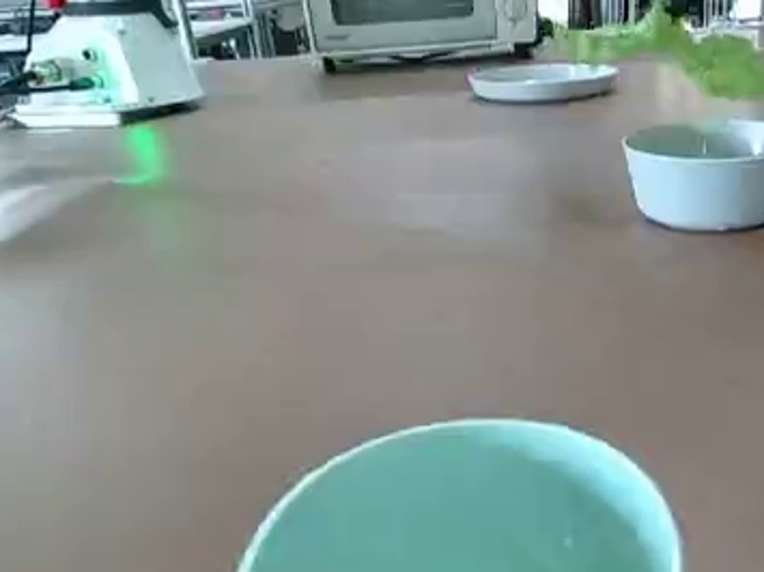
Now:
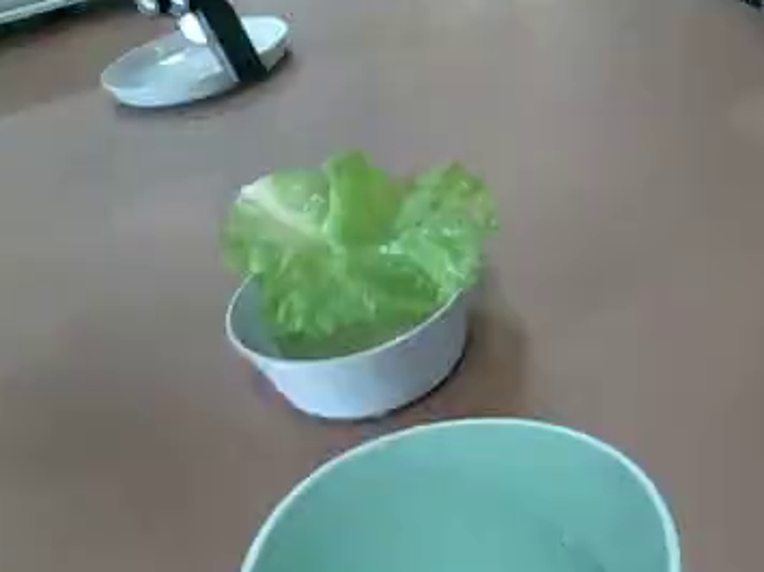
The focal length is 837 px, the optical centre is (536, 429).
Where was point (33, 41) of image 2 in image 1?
[399, 71]
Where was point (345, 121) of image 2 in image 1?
[667, 120]
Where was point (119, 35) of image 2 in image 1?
[469, 73]
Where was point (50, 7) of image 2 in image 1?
[424, 50]
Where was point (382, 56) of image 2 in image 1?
[694, 96]
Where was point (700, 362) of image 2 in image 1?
out of view
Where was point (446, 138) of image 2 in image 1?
hidden
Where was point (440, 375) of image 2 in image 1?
out of view
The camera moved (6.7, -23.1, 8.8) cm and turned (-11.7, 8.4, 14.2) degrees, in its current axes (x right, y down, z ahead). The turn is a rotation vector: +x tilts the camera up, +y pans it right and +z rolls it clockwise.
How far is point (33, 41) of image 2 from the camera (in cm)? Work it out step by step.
Match in image 1: (399, 71)
Lens distortion: small
Corrected for the turn = (399, 71) rotated by (11.7, -8.4, -14.2) degrees = (122, -105)
Shift in y = -105 - 41 = -146 px
Pixels from centre = -105 - 429 = -534 px
Depth = (focal length · move down - pixels from centre · move ahead) / shift = (837 · (-23.1) - (-534) · 8.8) / (-146) = (-19334.7 - (-4699.2)) / (-146) = -14635.5 / (-146) = 100.2 cm
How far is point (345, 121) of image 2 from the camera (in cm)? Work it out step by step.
Match in image 1: (667, 120)
Lens distortion: small
Corrected for the turn = (667, 120) rotated by (11.7, -8.4, -14.2) degrees = (441, -100)
Shift in y = -100 - 121 = -221 px
Pixels from centre = -100 - 429 = -529 px
Depth = (focal length · move down - pixels from centre · move ahead) / shift = (837 · (-23.1) - (-529) · 8.8) / (-221) = (-19334.7 - (-4655.2)) / (-221) = -14679.5 / (-221) = 66.4 cm
